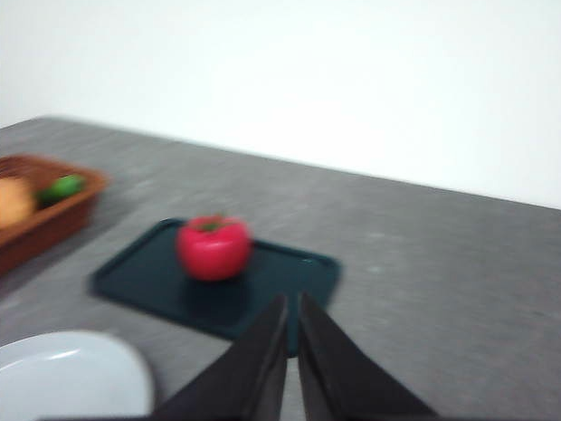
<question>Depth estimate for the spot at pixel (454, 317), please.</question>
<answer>Around 0.444 m.</answer>
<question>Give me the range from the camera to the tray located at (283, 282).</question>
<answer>Around 0.482 m.</answer>
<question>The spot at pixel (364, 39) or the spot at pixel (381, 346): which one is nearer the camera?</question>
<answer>The spot at pixel (381, 346).</answer>
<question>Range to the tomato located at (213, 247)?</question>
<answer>Around 0.445 m.</answer>
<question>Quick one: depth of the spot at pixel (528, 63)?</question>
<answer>Around 0.585 m.</answer>
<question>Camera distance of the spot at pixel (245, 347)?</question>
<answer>Around 0.089 m.</answer>
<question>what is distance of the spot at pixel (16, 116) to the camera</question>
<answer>Around 1.025 m.</answer>
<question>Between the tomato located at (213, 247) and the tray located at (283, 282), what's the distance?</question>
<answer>Around 0.096 m.</answer>
